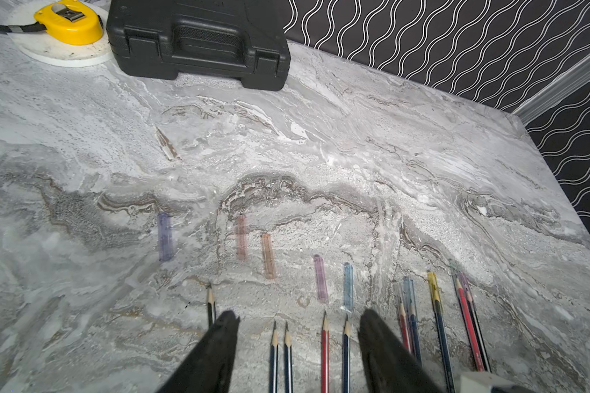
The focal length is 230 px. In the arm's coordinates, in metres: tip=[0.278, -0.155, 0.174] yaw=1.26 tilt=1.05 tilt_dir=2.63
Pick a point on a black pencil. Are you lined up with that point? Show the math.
Black pencil: at (211, 296)
Spot straight below the gripper: (245, 338)
Gap right in the picture ~ -0.036 m
Gap up in the picture ~ 0.031 m
Picture right, in the arm's axes = (cos(yaw), sin(yaw)) = (cos(1.26), sin(1.26)) = (0.306, 0.952)
Picture up, in the arm's axes = (-sin(yaw), cos(yaw)) = (-0.952, 0.306)
Move = gap right * picture right + gap up * picture up = -0.036 * (0.306, 0.952) + 0.031 * (-0.952, 0.306) = (-0.041, -0.025) m
Target = tip + move = (0.278, -0.155) + (-0.041, -0.025) = (0.237, -0.180) m
Distance to move = sqrt((-0.041)**2 + (-0.025)**2) = 0.048 m
Lined up (within 0.02 m)? 0.048 >= 0.02, so no
